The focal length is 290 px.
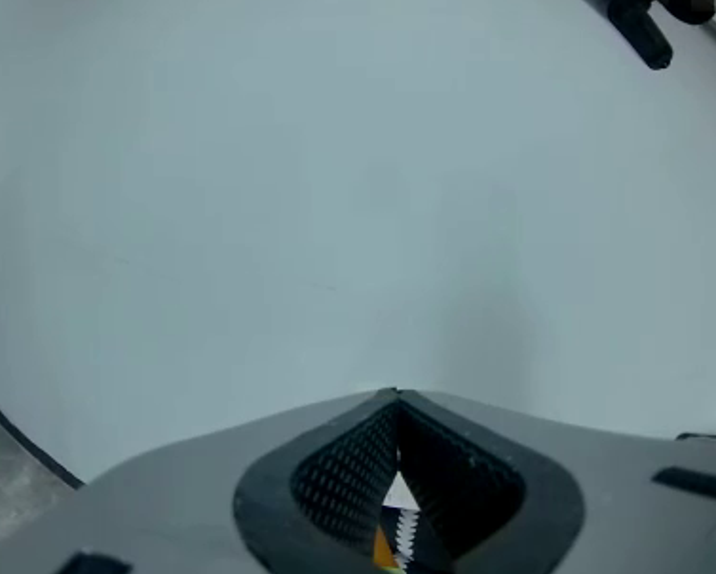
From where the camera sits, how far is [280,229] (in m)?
0.65

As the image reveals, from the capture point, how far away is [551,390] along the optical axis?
0.65 meters

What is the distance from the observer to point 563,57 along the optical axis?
57.6cm

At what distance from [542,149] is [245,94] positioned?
31.39 inches

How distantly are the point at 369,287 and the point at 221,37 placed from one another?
2.731 ft

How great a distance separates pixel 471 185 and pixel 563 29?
27.96 inches

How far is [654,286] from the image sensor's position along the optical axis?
612 mm

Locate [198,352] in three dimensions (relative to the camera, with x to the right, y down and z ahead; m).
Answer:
(-0.393, 0.167, 0.677)

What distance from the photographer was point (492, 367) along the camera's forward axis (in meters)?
0.65

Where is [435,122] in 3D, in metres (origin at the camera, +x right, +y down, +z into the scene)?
(0.185, -0.403, 0.613)

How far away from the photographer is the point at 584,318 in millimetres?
628

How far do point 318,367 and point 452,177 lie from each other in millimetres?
548

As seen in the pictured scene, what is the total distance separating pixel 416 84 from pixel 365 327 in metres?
0.62

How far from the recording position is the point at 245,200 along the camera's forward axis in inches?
25.41

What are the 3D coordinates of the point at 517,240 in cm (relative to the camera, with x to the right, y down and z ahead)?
(38.7, -10.7, 62.3)

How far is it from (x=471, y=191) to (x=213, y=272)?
64.8 centimetres

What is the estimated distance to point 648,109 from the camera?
0.57 meters

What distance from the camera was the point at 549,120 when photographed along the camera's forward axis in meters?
0.60
